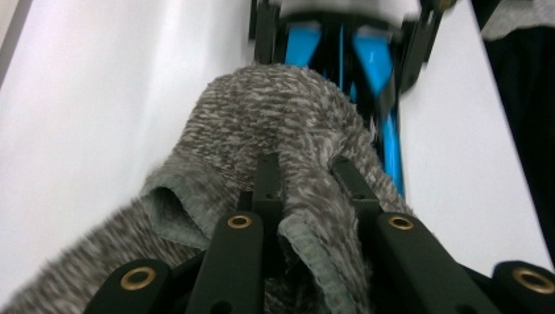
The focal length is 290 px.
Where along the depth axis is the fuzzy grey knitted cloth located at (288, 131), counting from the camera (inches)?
~3.8 inches.
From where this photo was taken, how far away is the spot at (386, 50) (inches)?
~5.7 inches.
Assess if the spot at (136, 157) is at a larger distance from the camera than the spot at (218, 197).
Yep.
